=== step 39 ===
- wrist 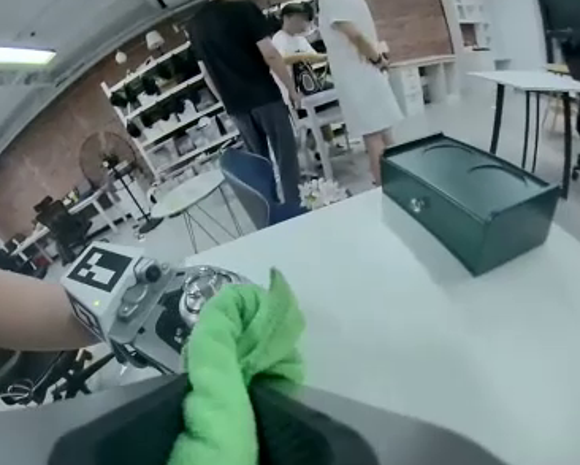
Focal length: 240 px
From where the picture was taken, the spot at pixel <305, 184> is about 40.1 inches away.
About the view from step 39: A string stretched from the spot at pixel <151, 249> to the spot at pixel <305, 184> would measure 85.2 inches.
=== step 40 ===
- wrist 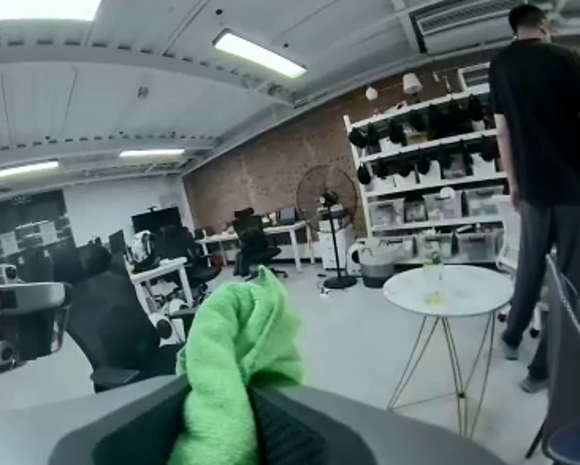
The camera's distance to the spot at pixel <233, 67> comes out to 105.4 inches.
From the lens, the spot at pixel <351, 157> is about 146.8 inches away.
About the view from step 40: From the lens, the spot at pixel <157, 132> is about 144.3 inches away.
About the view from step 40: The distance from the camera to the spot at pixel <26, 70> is 43.2 inches.
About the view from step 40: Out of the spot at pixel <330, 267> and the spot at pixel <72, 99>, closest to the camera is the spot at pixel <72, 99>.
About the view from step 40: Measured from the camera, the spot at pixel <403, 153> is 110.0 inches away.
